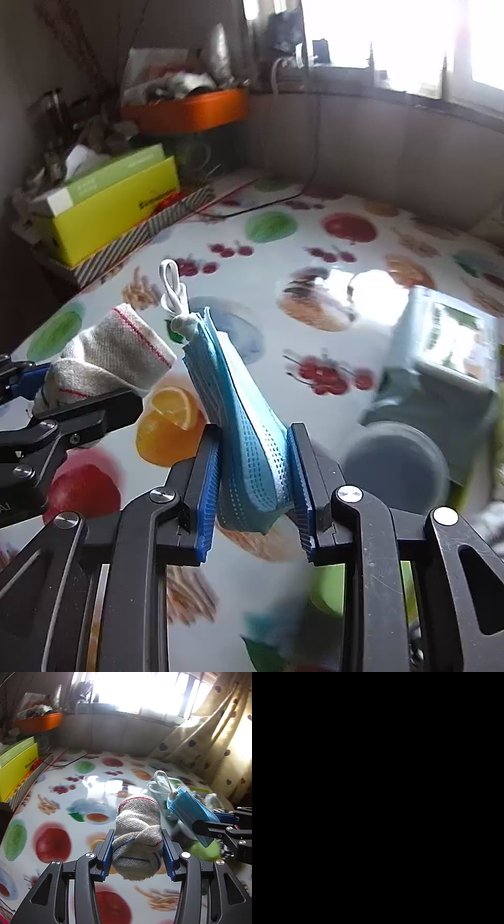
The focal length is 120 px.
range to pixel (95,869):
68 millimetres
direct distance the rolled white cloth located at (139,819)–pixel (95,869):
55 millimetres
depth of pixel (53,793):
294 millimetres
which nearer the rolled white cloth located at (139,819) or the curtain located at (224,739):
The rolled white cloth
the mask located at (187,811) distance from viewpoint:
128 millimetres
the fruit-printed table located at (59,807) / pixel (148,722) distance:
587 millimetres
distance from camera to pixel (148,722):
547 millimetres
